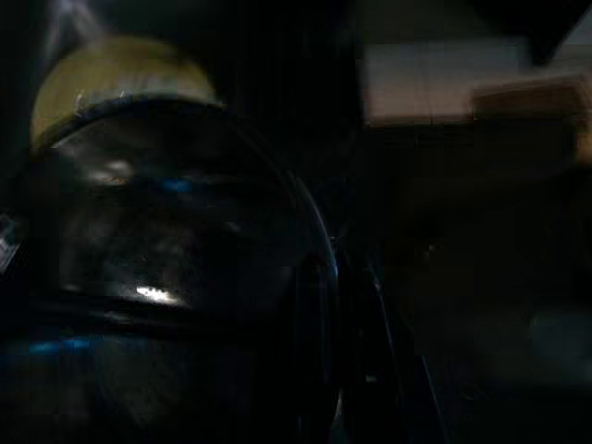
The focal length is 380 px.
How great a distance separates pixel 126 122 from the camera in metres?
0.141

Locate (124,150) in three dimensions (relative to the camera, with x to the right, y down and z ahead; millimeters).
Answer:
(-71, -28, 153)

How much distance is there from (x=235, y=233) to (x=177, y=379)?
60 mm

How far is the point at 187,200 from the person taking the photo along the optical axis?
16.1cm

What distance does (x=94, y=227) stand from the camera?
0.163 metres

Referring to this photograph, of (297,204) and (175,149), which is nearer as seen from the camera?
(297,204)

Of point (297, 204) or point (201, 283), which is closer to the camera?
point (297, 204)

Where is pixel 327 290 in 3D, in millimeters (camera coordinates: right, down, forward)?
(7, 17, 89)

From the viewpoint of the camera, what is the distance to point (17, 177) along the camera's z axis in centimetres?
15.1

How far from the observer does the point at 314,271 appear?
9.3cm

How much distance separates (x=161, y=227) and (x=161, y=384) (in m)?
0.063

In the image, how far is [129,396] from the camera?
5.82 inches

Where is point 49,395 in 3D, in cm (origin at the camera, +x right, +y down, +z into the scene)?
(-9.7, 6.8, 14.6)

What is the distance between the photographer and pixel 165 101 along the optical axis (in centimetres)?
13.0

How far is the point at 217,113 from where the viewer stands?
4.99 inches

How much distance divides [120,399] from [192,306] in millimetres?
46

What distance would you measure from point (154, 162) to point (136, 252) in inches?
1.56

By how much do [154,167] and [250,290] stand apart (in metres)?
0.066

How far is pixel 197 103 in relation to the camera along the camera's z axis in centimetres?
12.7

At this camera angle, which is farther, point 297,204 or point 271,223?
point 271,223

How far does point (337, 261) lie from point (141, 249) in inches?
4.03
